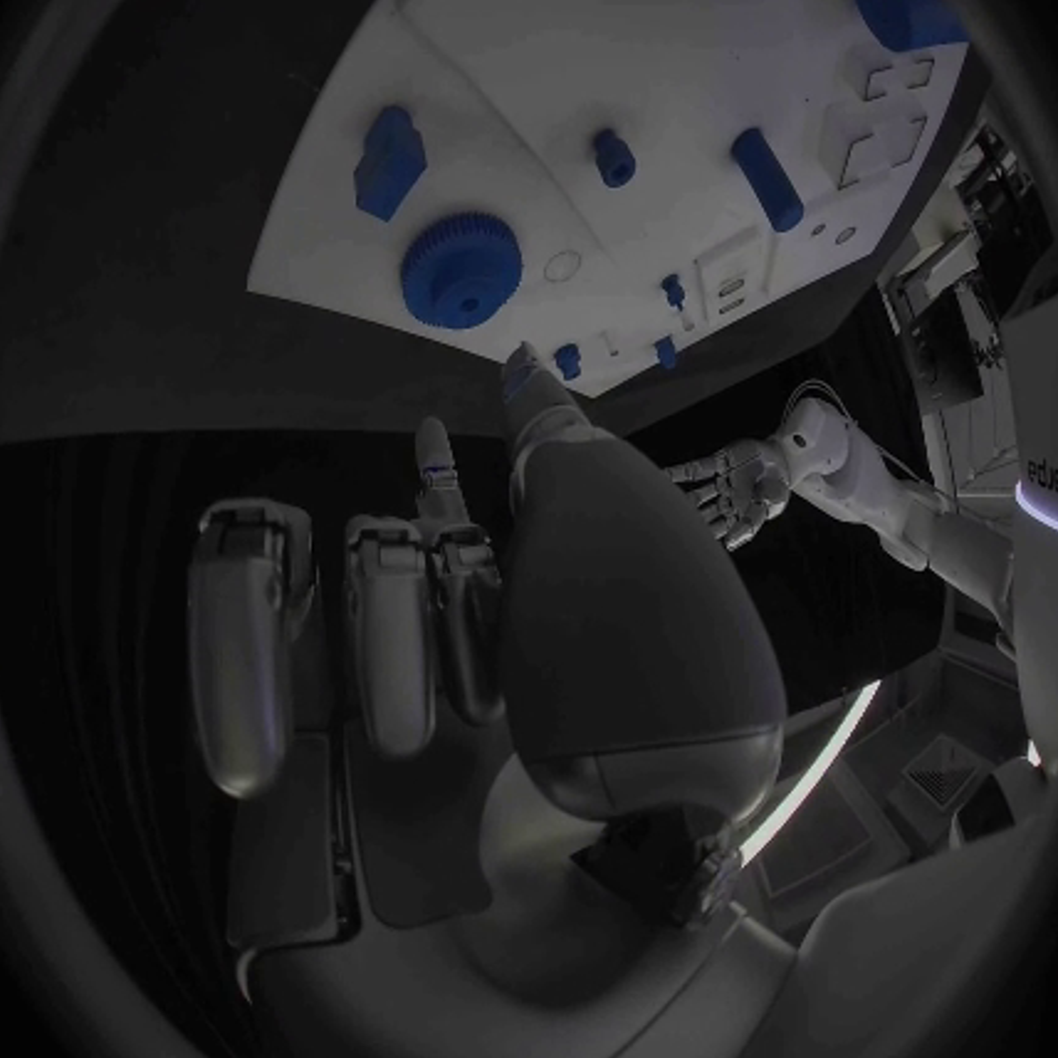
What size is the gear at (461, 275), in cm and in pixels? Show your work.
True size ≈ 5.0 cm
Opposite edges: (461, 213), (461, 330)
Apparent size = 330 - 213 = 117 px
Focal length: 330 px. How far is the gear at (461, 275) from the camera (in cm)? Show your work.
Distance from the camera = focal length · true size / apparent size = 330 · 5.0 / 117 = 14.1 cm
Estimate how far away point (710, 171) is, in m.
0.12
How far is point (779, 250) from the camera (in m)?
0.19
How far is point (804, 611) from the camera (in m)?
0.85
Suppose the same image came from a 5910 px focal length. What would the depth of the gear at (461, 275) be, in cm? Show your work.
Distance from the camera = focal length · true size / apparent size = 5910 · 5.0 / 117 = 252.6 cm
